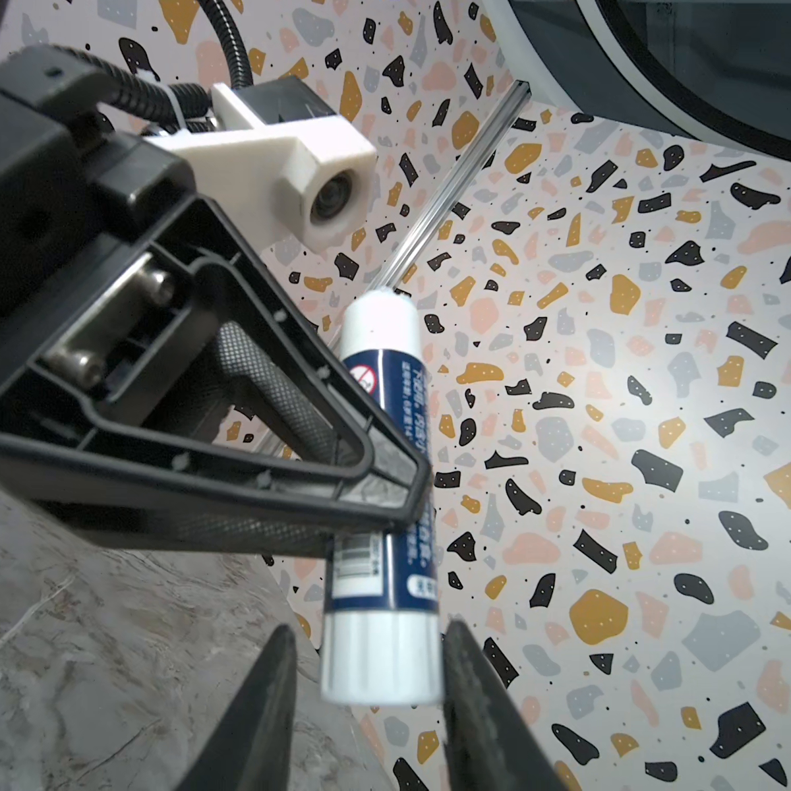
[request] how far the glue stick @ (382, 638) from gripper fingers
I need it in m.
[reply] 0.013
